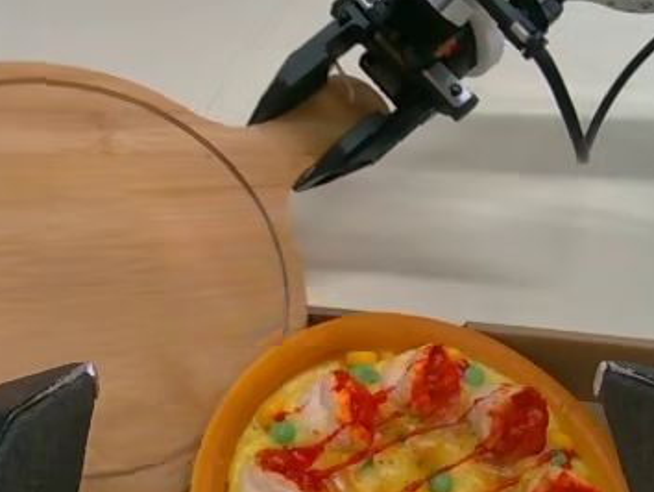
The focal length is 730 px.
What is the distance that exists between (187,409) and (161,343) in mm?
28

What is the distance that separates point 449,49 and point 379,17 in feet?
0.114

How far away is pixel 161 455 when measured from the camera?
264mm

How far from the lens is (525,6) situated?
0.323 m

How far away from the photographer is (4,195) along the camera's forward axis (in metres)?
0.272

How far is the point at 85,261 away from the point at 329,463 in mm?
121

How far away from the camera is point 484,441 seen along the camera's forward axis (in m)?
0.274

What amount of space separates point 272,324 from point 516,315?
0.133 meters

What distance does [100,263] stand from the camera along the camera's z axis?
0.281m

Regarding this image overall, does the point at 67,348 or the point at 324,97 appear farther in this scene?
the point at 324,97

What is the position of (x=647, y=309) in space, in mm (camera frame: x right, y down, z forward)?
(158, 32, 365)

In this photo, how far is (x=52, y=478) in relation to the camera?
7.8 centimetres

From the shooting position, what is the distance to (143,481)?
10.05 inches

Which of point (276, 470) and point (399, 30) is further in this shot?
point (399, 30)

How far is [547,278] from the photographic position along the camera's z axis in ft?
1.260

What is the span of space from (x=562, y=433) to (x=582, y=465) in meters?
0.014

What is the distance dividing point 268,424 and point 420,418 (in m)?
0.058

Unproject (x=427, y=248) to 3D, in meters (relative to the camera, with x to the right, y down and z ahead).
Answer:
(0.055, 0.002, 0.404)

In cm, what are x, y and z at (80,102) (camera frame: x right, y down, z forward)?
(-10.2, -5.9, 30.0)

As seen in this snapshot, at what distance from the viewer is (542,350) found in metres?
0.323
